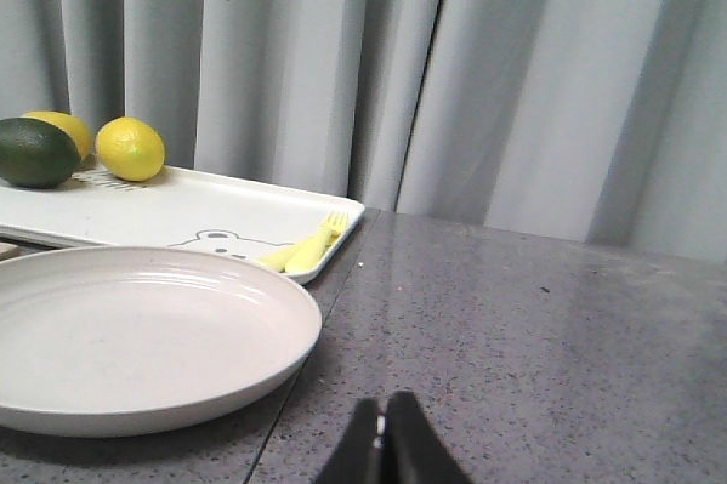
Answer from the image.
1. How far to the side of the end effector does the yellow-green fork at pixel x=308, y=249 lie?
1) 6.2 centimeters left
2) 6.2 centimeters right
1) 6.2 centimeters left
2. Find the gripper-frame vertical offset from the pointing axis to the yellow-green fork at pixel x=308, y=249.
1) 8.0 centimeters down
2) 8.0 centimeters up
1) 8.0 centimeters down
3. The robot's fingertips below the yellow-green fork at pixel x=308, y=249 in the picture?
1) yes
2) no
1) yes
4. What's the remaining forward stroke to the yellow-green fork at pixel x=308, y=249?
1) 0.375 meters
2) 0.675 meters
1) 0.375 meters
